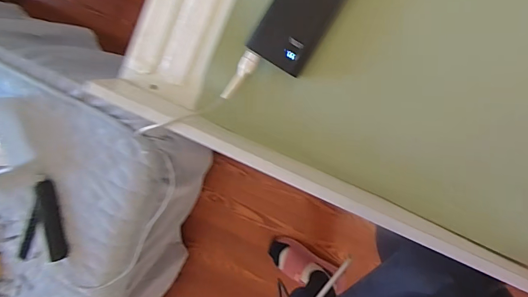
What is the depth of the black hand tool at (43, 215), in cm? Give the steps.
Opposite edges: (45, 178), (25, 259)
Actual size across the line of sight: about 17.1 cm
Apparent size = sqrt((45 - 25)^2 + (259 - 178)^2) = 83 px
Focal length: about 370 px
Distance = focal length * actual size / apparent size = 370 * 17.1 / 83 = 76.2 cm
